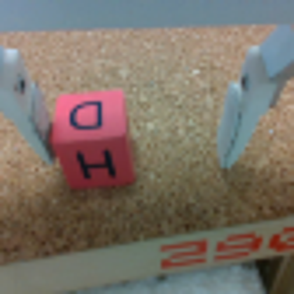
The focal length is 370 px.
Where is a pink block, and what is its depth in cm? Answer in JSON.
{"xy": [89, 141], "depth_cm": 16.9}
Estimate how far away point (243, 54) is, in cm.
26.2
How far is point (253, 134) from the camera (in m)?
0.212
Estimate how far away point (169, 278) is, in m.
0.206
